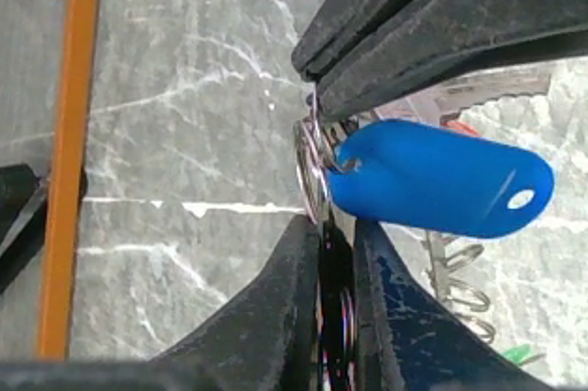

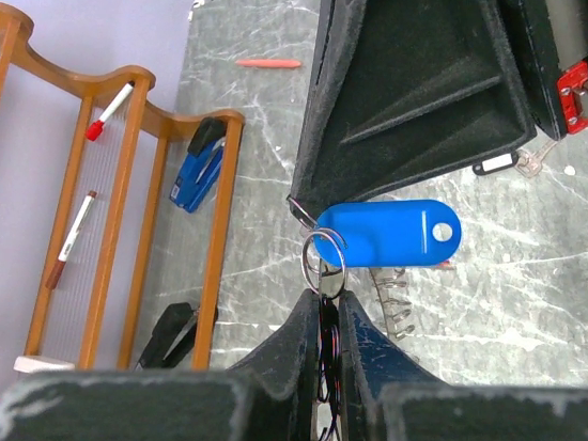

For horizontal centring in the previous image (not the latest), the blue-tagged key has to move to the left.
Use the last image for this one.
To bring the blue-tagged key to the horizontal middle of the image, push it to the left.
